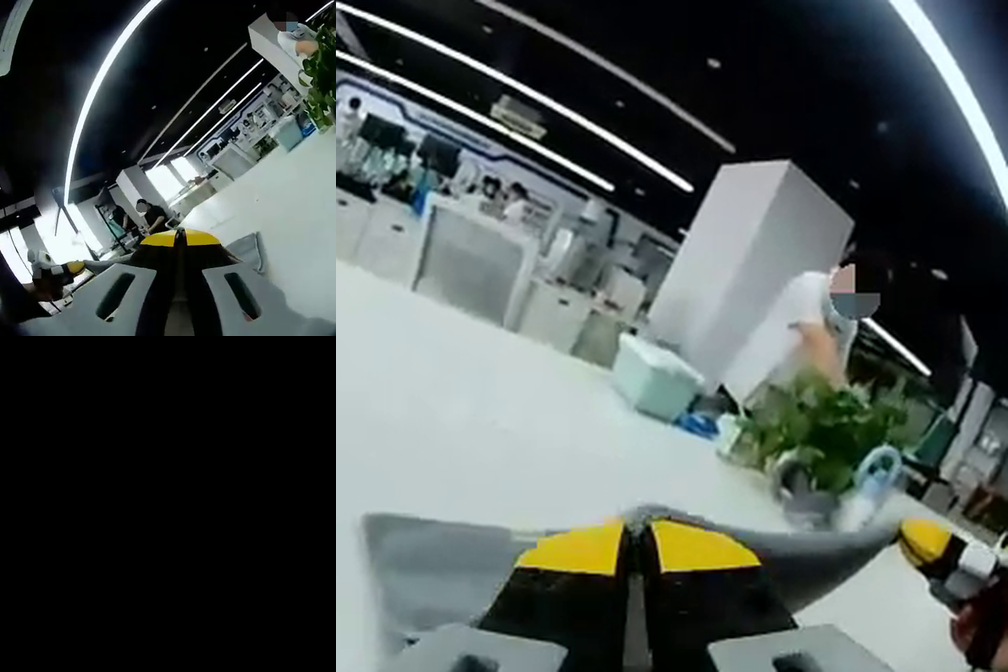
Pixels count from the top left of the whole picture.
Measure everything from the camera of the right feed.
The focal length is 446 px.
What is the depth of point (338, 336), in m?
0.559
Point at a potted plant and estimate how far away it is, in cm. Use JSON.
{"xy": [818, 427], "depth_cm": 88.3}
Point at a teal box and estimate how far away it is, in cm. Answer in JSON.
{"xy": [655, 377], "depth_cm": 104.6}
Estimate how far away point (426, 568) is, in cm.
27.3
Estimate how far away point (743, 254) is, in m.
3.626
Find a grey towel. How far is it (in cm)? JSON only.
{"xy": [431, 557], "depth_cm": 28.6}
